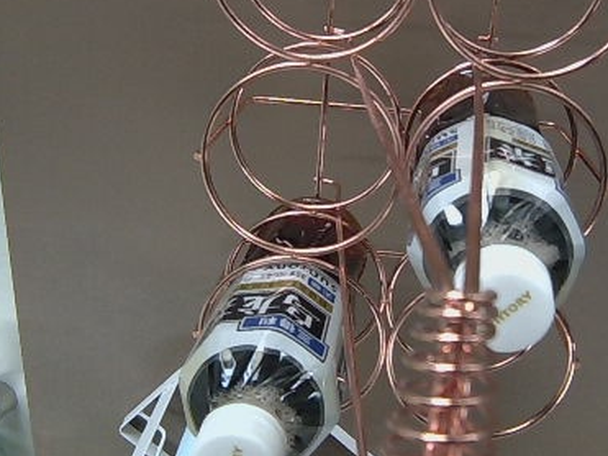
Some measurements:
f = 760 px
The actual distance between the point at (13, 136) and the point at (515, 278) is close to 0.430 m.
The actual distance between the point at (169, 171) and the point at (515, 27) is close to 0.264 m.
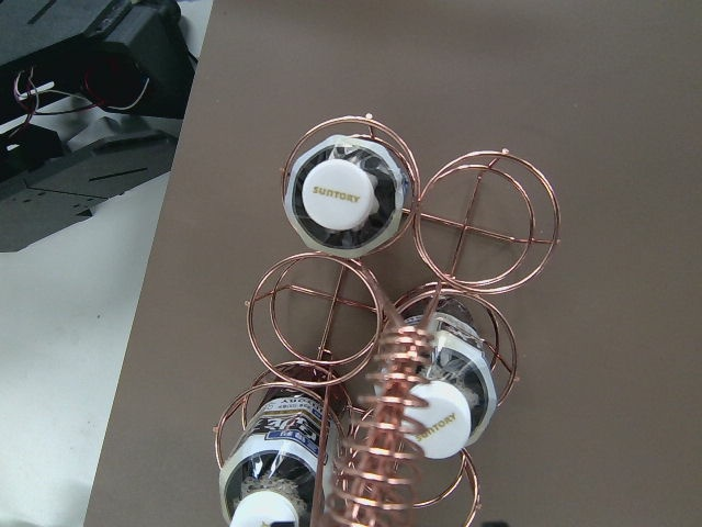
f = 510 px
The actual distance between the point at (355, 206) and the point at (516, 329) is close to 0.259 m.
The actual distance between the point at (512, 301) and the point at (638, 48) is close to 0.227 m.
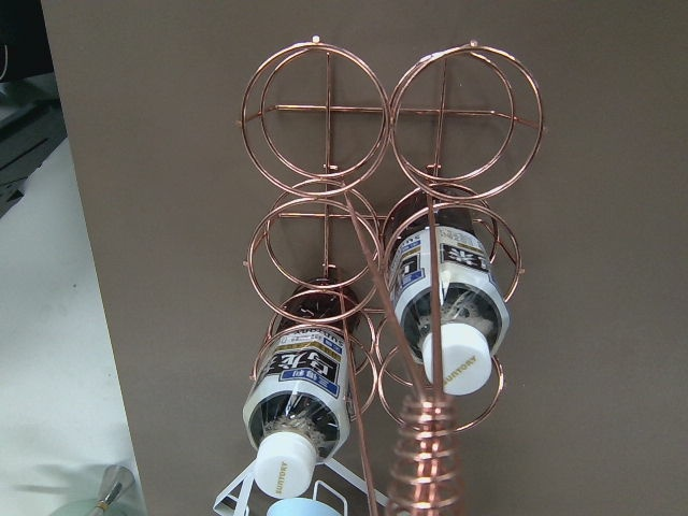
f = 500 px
The actual distance between the point at (290, 399) and the point at (542, 111) is close to 0.285 m.
The actual distance between the point at (598, 404) and the point at (81, 491) is close to 0.679 m.
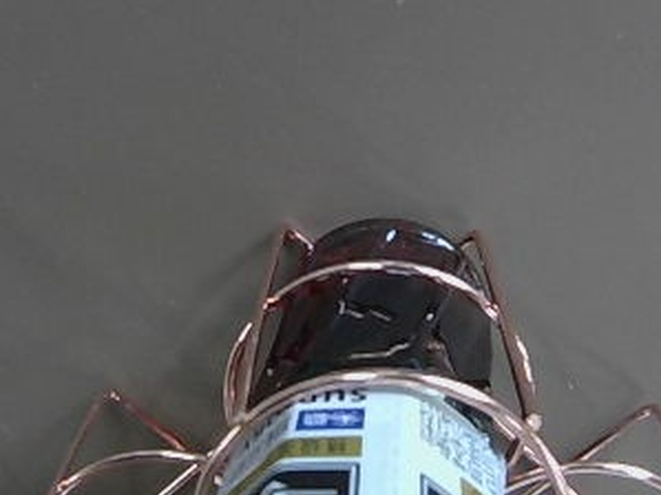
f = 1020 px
The actual distance between the point at (485, 107) and the point at (536, 352) is close to 0.089 m.
The actual distance between the point at (567, 60) and the point at (105, 403) is close to 0.196 m.
